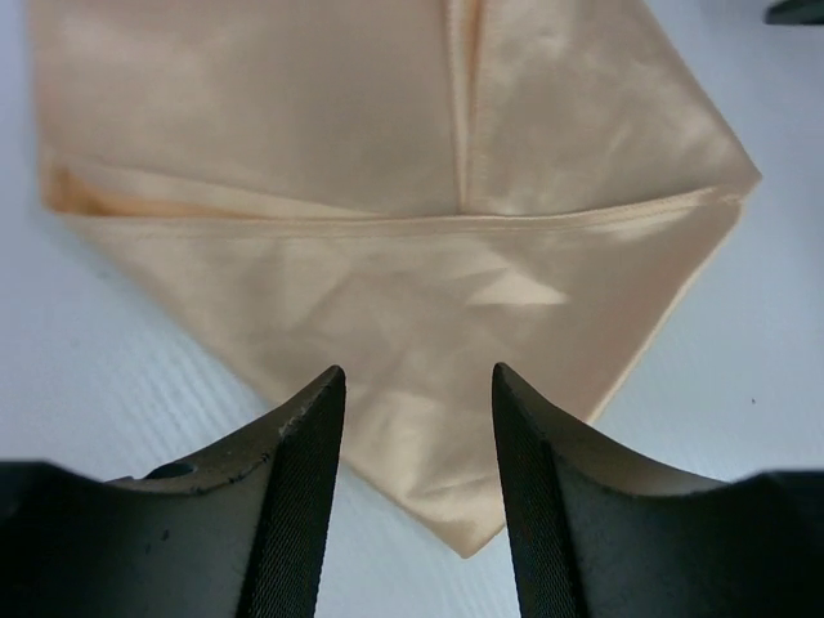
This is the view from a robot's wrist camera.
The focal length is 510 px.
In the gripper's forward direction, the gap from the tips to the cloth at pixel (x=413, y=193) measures 3.6 inches.
